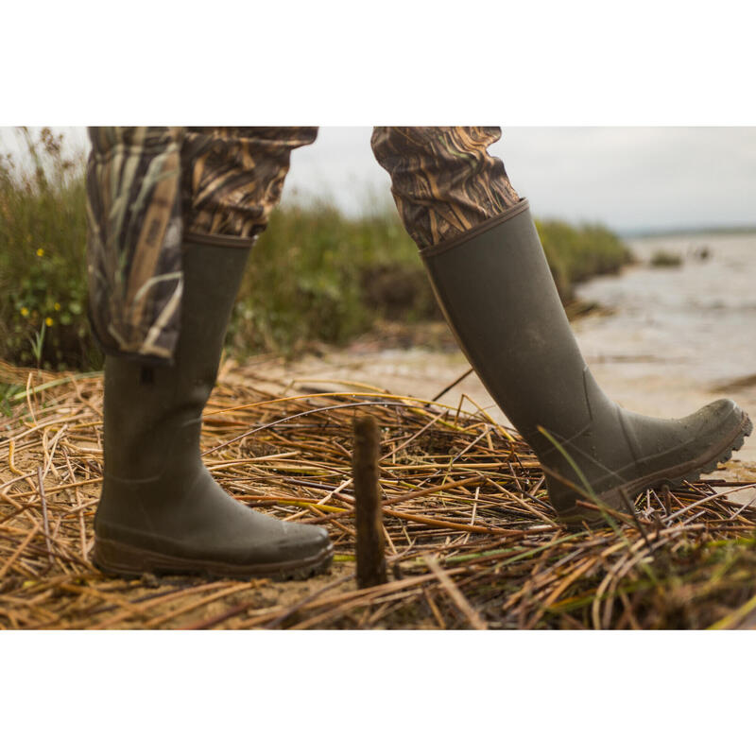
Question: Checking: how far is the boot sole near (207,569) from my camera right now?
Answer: About 1.44 m.

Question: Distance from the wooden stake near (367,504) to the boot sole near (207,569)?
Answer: About 0.26 m.

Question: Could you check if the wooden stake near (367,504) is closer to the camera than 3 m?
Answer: Yep.

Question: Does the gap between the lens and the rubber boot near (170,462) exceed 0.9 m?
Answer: Yep.

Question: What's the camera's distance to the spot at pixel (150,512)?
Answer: About 1.43 m.

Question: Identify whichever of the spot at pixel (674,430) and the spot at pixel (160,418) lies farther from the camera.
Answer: The spot at pixel (674,430).

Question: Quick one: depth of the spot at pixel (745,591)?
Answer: About 1.26 m.

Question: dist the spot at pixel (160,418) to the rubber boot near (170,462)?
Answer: About 0.06 m.

